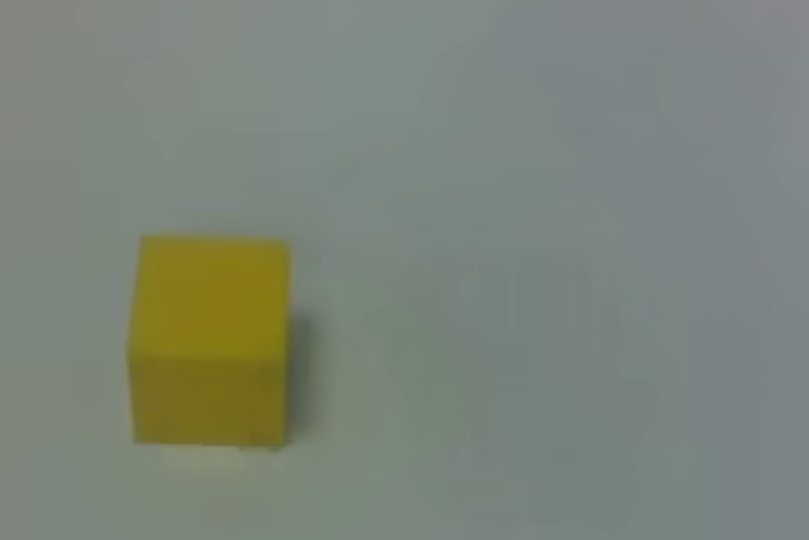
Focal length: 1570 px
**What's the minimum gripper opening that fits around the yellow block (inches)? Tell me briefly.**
To fit around the yellow block, the fingers should spread 1.6 inches.

